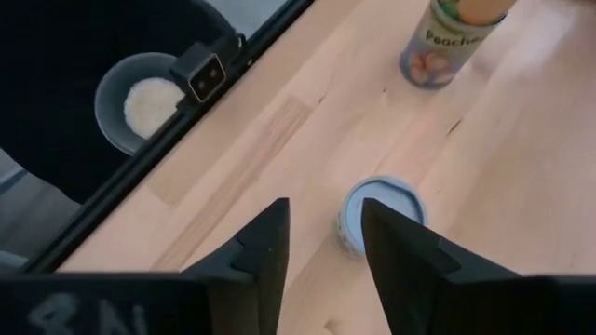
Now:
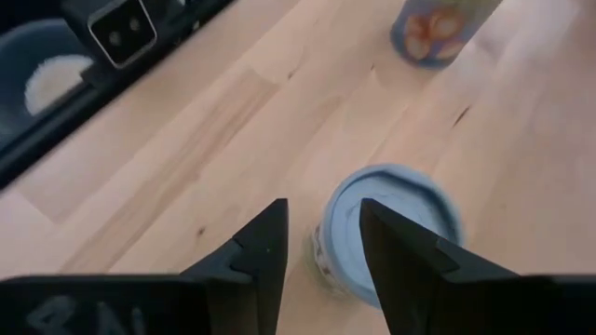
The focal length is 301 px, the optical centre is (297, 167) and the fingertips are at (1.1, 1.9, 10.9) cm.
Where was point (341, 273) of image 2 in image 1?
[354, 241]
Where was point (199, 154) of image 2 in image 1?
[257, 162]
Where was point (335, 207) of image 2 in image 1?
[349, 203]
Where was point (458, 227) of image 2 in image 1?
[424, 219]
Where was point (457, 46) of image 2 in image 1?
[450, 74]
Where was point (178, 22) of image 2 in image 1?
[238, 63]
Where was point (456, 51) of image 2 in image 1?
[450, 77]
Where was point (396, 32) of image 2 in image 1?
[403, 61]
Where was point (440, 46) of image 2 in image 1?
[435, 75]
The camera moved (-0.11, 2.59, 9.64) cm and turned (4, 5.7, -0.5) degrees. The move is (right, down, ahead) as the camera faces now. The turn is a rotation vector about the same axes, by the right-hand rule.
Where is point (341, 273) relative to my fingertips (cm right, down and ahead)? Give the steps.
In image 1: (354, 241)
Lens distortion: small, but the shift is too small to rely on once the turn is undone
Estimated depth ≈ 13.0 cm
Right of the camera = (x - centre x) * depth / focal length = (341 - 297) * 13.0 / 301 = 1.9 cm
Down from the camera = (y - centre y) * depth / focal length = (273 - 167) * 13.0 / 301 = 4.6 cm
Offset = (right, down, depth) - fingertips = (1.9, 4.6, 13.0) - (1.1, 1.9, 10.9) = (0.8, 2.7, 2.1) cm
Would the fingertips close on that exact spot? no
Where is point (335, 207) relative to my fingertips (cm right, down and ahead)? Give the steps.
In image 1: (349, 203)
Lens distortion: small, but the shift is too small to rely on once the turn is undone
Estimated depth ≈ 14.0 cm
Right of the camera = (x - centre x) * depth / focal length = (335 - 297) * 14.0 / 301 = 1.8 cm
Down from the camera = (y - centre y) * depth / focal length = (207 - 167) * 14.0 / 301 = 1.9 cm
Offset = (right, down, depth) - fingertips = (1.8, 1.9, 14.0) - (1.1, 1.9, 10.9) = (0.7, 0.0, 3.1) cm
Would the fingertips close on that exact spot? no
